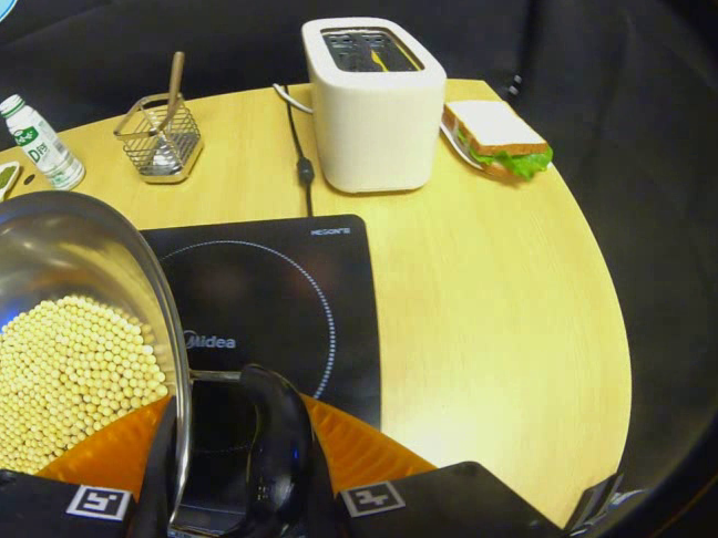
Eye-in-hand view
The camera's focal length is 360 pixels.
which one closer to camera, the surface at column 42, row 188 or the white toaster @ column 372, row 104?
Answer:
white toaster @ column 372, row 104
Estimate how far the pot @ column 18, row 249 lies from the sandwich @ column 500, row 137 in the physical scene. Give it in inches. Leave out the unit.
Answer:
19.6
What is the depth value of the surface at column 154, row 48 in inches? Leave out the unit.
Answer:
19.8
